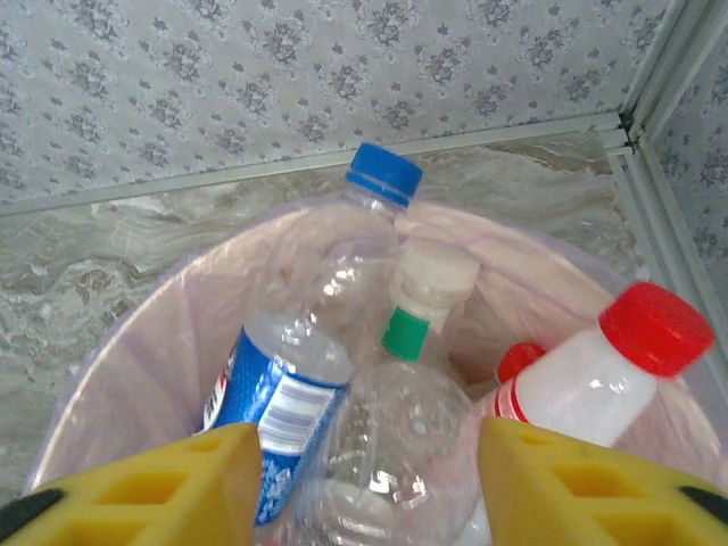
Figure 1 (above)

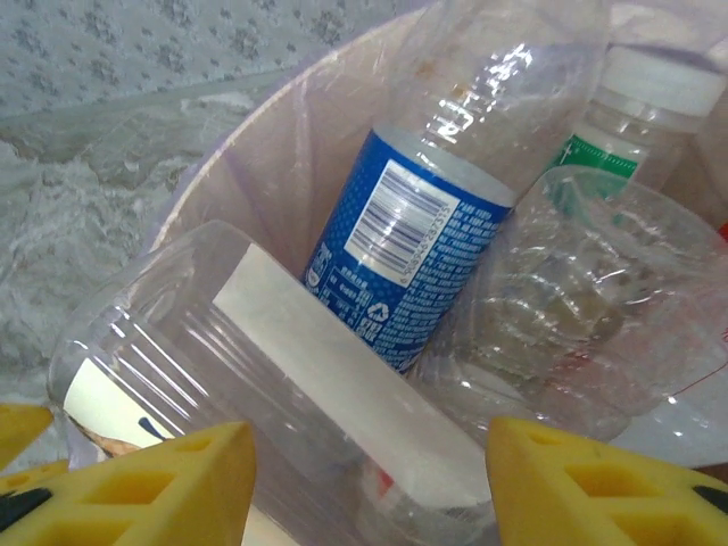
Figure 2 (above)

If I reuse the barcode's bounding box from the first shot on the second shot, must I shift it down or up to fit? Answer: up
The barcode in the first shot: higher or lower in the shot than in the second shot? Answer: lower
